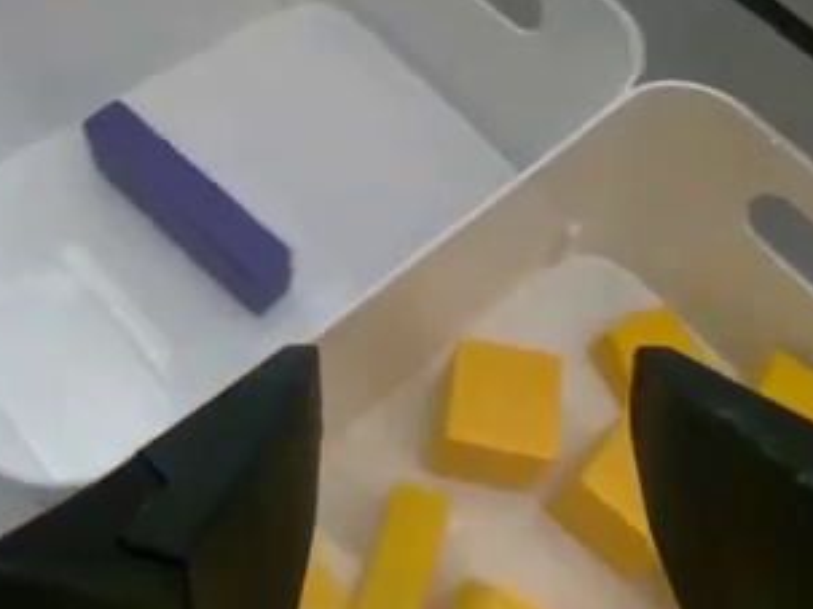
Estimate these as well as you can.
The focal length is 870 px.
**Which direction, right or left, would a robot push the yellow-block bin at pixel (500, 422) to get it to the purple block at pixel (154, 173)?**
left

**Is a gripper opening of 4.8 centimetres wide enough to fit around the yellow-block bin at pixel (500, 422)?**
yes

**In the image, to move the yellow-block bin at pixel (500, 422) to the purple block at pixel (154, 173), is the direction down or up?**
up

